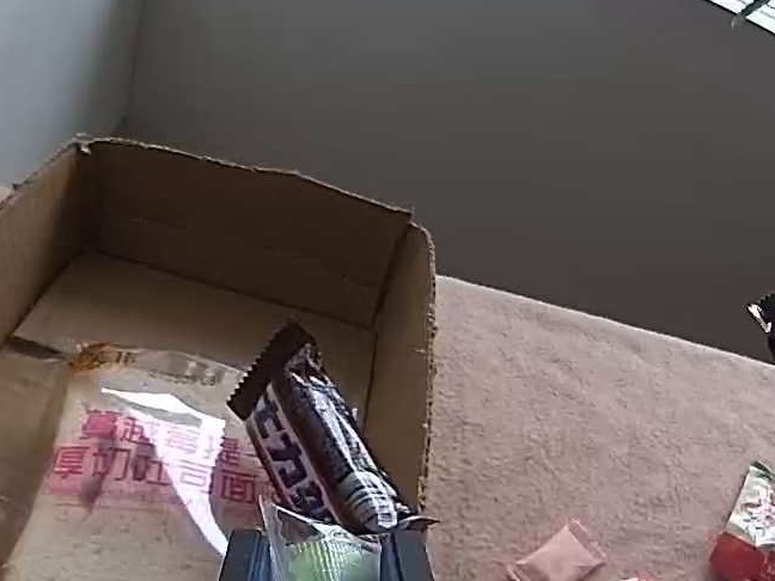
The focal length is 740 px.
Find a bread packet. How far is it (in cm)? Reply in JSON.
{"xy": [126, 501], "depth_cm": 20.4}
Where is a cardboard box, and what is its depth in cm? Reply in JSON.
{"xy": [150, 429], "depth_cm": 22.3}
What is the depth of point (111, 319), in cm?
31.6
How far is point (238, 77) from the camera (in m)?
0.77
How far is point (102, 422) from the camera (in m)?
0.22
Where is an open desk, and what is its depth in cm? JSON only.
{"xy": [580, 429], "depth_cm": 34.3}
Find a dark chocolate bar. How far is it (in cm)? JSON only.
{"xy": [323, 447], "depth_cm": 19.6}
